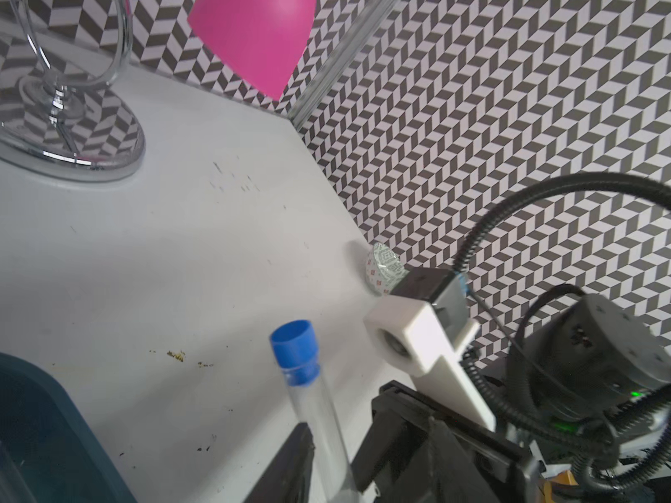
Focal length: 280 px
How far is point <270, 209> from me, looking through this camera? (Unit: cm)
Somewhere near 48.0 cm.
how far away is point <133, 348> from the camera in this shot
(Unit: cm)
Depth: 24.5 cm.
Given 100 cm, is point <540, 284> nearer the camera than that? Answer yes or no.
Yes
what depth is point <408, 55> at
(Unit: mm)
622 mm.
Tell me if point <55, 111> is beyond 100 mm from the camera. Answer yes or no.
Yes
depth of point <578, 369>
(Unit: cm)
Point <578, 369> sits about 15.1 cm away.
